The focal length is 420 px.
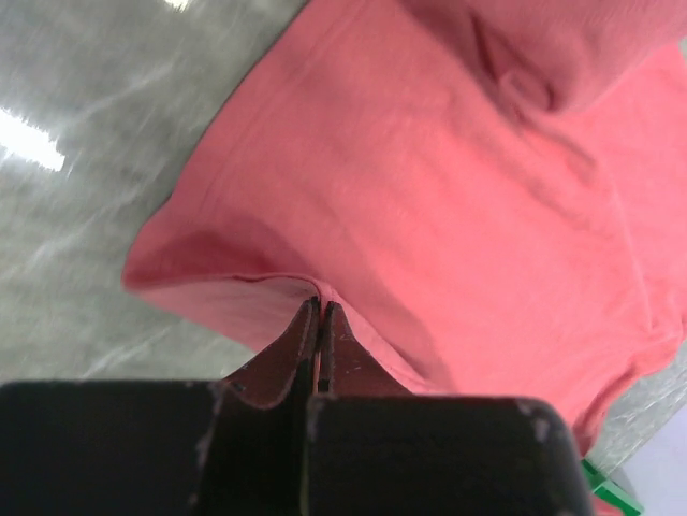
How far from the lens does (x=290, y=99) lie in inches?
7.60

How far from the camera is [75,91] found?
0.517 ft

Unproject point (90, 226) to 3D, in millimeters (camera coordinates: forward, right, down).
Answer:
(183, -111, -15)

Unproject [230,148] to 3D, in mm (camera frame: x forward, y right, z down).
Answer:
(193, -51, -51)

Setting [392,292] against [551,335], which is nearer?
[392,292]

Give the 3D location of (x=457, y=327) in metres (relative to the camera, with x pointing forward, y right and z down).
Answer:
(0.333, 0.092, 0.053)

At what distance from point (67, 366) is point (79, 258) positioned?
6.2cm

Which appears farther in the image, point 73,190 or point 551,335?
point 551,335

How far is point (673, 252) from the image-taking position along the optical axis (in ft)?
1.43

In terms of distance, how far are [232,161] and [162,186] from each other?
0.03 meters

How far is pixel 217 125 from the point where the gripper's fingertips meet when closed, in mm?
98

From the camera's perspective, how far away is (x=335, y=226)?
237mm

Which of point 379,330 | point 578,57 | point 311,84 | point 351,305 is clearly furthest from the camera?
point 379,330

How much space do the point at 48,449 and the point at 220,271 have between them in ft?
0.63

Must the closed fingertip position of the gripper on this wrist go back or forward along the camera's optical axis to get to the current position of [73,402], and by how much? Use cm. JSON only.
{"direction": "back", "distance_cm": 11.7}

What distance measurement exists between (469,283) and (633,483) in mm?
765

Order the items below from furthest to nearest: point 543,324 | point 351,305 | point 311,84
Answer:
point 543,324, point 351,305, point 311,84

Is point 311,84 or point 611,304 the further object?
point 611,304

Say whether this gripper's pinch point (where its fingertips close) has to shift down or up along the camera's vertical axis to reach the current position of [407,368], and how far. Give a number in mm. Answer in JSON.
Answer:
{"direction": "down", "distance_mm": 65}

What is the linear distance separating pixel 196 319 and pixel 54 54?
0.14 meters

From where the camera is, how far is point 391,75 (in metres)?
0.21

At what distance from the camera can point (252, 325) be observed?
9.35 inches

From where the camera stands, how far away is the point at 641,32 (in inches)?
5.54

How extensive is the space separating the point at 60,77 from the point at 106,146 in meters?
0.03

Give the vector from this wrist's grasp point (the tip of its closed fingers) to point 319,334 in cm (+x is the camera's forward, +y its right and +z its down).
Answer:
(-3.6, 0.0, 0.2)

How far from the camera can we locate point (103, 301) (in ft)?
0.66

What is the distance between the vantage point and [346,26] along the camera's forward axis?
0.19 m
